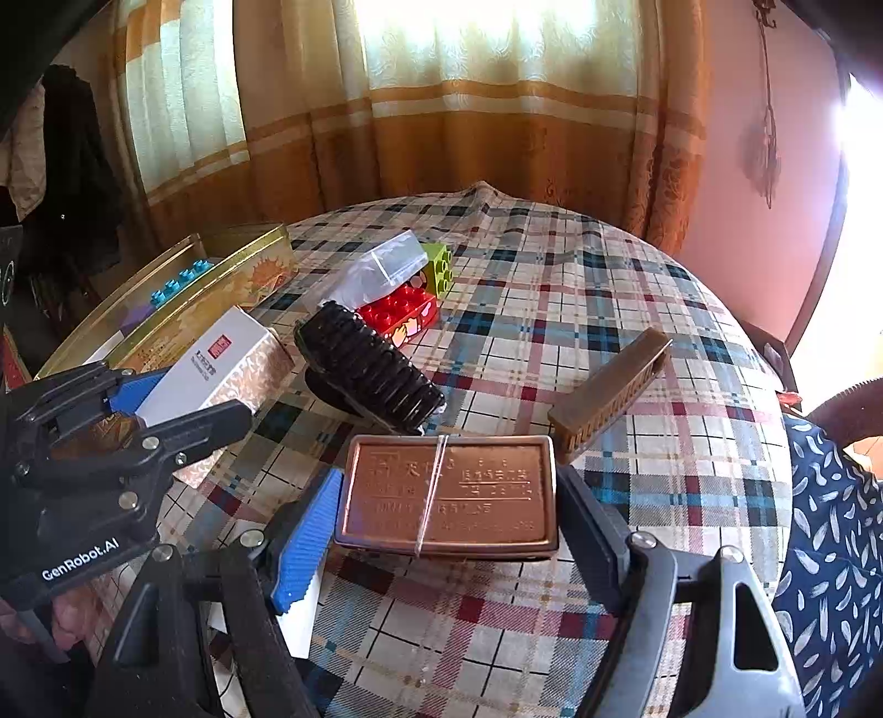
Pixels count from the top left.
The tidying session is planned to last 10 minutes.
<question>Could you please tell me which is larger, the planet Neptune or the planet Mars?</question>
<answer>Neptune is larger</answer>
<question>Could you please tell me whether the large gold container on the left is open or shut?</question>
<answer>The gold container is open.</answer>
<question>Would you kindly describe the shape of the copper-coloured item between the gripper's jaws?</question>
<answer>Rectangular with rounded corners</answer>
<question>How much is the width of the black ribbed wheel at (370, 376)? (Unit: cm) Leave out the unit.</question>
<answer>3.0</answer>
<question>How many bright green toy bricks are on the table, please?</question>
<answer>Just one</answer>
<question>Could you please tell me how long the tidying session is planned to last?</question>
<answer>The tidying session is planned to last 10 minutes.</answer>
